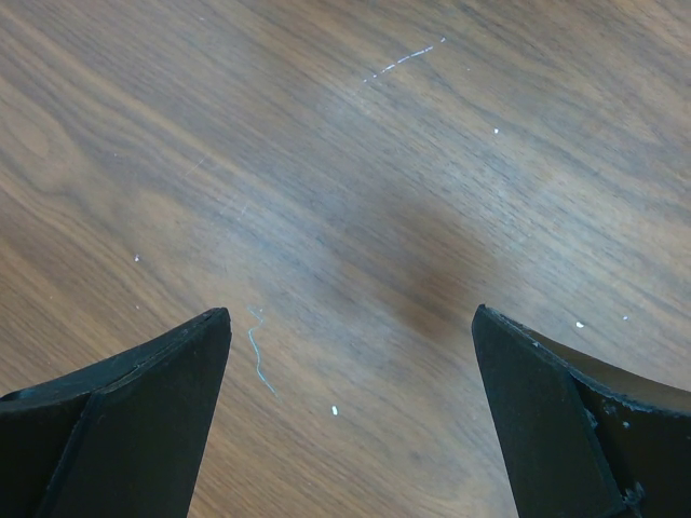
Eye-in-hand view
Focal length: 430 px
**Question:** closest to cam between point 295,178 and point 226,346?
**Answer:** Pretty sure it's point 226,346.

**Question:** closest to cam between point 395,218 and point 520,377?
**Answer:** Pretty sure it's point 520,377.

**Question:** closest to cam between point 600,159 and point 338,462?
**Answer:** Pretty sure it's point 600,159.

